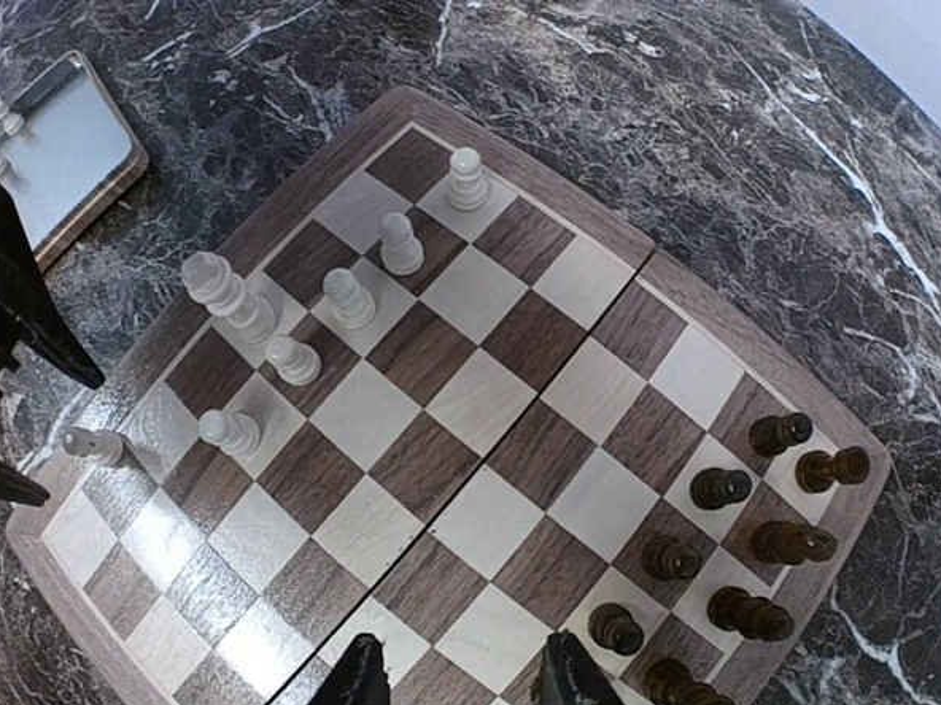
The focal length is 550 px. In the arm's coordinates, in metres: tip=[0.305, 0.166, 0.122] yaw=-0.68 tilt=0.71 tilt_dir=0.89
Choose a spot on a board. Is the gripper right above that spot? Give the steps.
Board: at (488, 448)
Spot straight below the gripper: (466, 599)
Error right in the image: about 0.008 m
Error up in the image: about 0.053 m
Image right, in the arm's axes = (cos(yaw), sin(yaw)) = (cos(-0.68), sin(-0.68)) = (0.778, -0.629)
Image up, in the arm's axes = (-sin(yaw), cos(yaw)) = (0.629, 0.778)
Move = error right * image right + error up * image up = 0.008 * (0.778, -0.629) + 0.053 * (0.629, 0.778) = (0.040, 0.036) m
New position = tip + move = (0.305, 0.166) + (0.040, 0.036) = (0.345, 0.202) m
Distance to move = sqrt(0.040^2 + 0.036^2) = 0.054 m
Lined up (within 0.02 m)? 0.054 >= 0.02, so no
